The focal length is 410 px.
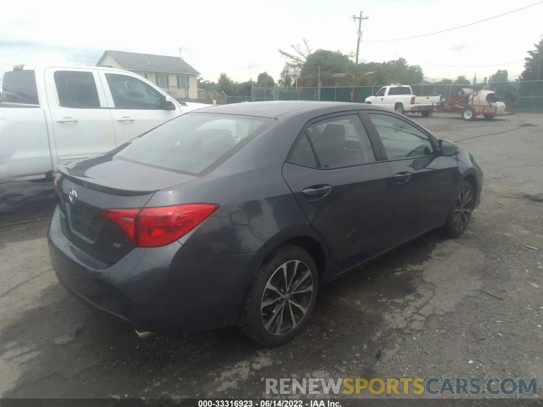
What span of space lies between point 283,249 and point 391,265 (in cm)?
186

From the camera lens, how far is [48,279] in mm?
3853

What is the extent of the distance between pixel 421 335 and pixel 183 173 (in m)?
2.04

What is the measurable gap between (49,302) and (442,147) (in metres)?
3.97

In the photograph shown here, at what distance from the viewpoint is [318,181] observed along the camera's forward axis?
295 centimetres

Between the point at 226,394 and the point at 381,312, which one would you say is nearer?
the point at 226,394

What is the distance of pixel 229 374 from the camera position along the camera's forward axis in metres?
2.61

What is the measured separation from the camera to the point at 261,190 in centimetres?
258

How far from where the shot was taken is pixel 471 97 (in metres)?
21.7

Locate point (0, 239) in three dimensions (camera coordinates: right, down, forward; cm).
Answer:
(-316, 42, 485)

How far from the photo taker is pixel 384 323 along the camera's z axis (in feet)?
10.3

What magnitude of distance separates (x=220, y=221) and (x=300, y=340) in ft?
3.85

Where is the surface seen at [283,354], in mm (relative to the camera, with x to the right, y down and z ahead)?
(83, 1022, 2803)

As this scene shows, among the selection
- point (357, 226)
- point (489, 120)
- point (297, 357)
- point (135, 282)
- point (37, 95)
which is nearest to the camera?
point (135, 282)

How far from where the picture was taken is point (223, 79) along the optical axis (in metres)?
67.7

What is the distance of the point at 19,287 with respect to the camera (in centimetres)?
371

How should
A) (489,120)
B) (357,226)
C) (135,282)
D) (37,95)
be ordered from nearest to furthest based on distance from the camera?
(135,282), (357,226), (37,95), (489,120)

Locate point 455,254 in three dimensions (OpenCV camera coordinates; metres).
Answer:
(1.96, 0.55, 4.41)

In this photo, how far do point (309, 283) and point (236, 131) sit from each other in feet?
3.99

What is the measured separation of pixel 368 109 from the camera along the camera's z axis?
367cm

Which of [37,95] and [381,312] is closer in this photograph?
[381,312]

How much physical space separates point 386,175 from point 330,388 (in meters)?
1.79

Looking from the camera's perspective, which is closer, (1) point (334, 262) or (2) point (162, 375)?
(2) point (162, 375)
